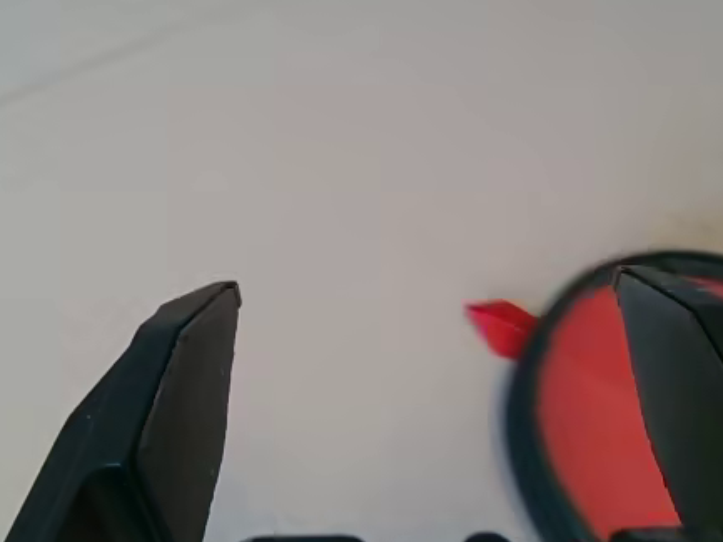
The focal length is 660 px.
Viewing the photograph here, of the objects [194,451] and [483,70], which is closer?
[194,451]

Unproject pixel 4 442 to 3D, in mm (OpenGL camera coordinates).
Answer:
(-116, -56, -216)

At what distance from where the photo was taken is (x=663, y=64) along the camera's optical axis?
0.463 metres

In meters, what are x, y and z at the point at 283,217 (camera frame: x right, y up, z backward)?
(-0.036, 0.025, -0.309)

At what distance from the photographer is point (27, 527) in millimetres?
69

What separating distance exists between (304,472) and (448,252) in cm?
12.8

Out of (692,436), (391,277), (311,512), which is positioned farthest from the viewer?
(391,277)

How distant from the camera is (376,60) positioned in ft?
1.410

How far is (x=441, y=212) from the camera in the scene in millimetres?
323

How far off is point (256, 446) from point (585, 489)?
11.0cm

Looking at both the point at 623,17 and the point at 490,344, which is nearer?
the point at 490,344

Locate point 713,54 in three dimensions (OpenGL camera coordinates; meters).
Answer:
(0.263, 0.162, -0.484)

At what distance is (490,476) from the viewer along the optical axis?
0.222 meters

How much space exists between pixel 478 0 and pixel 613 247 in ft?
0.945

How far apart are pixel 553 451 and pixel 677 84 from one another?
32.7cm

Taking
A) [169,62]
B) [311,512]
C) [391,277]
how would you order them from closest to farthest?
[311,512], [391,277], [169,62]

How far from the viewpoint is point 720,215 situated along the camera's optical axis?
1.120ft

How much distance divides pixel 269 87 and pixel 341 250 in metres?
0.146

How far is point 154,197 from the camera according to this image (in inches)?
12.21

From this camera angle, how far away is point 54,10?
43.6cm

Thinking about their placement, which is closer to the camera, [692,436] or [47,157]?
[692,436]

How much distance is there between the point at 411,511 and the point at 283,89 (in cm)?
26.7

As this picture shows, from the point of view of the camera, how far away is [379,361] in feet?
0.833
